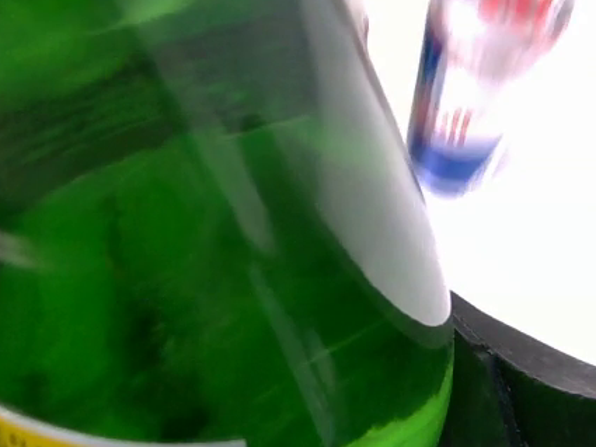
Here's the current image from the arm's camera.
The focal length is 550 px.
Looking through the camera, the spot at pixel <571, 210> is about 301 millimetres away.
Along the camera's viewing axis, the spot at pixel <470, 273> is 295 millimetres out.
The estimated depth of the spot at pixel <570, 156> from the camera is 312 millimetres.
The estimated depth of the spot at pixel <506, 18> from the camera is 192 millimetres.
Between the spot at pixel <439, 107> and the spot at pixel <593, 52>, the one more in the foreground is the spot at pixel <439, 107>.
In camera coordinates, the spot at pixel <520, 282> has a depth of 291 millimetres.
